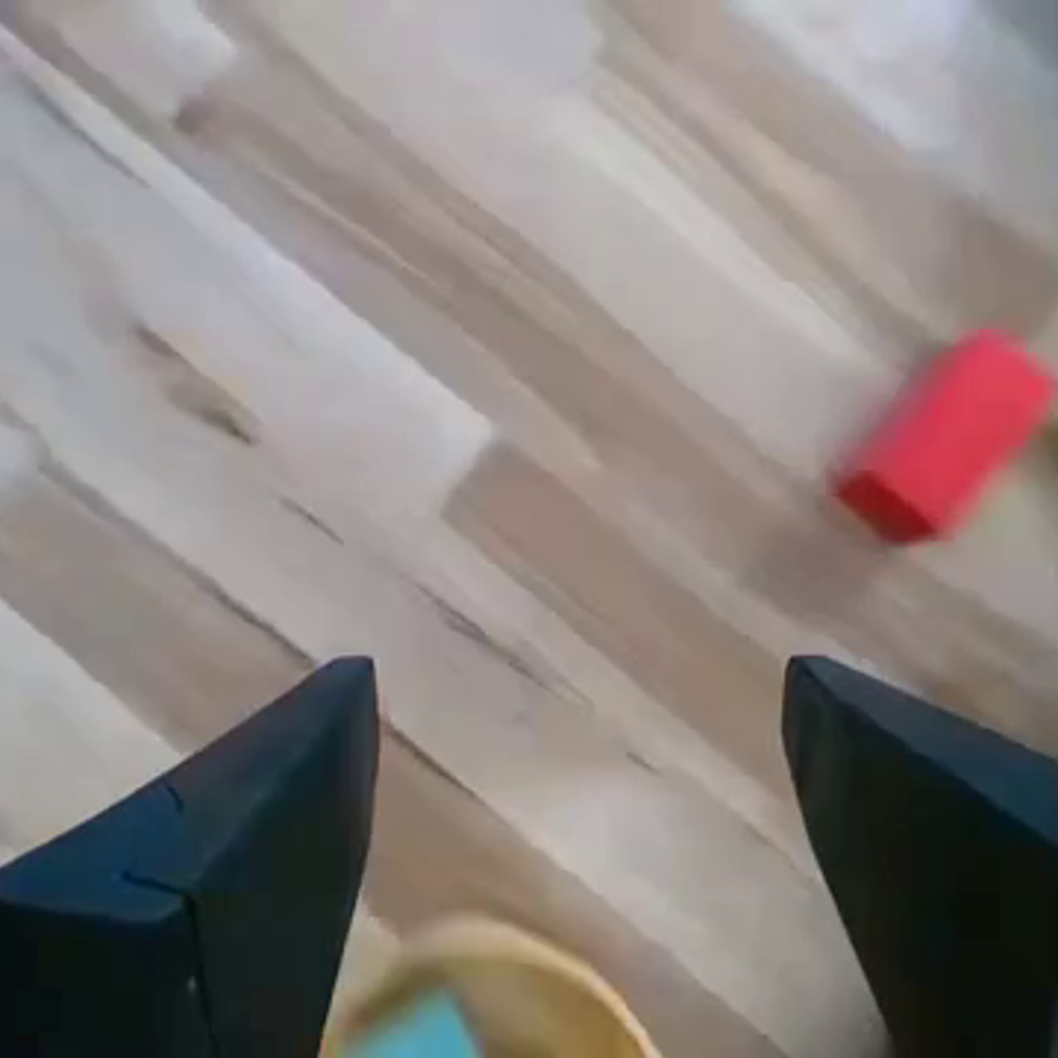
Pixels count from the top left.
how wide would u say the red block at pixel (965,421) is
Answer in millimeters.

32 mm

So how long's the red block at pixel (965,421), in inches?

2.6 in

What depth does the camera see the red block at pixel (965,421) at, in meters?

0.273 m

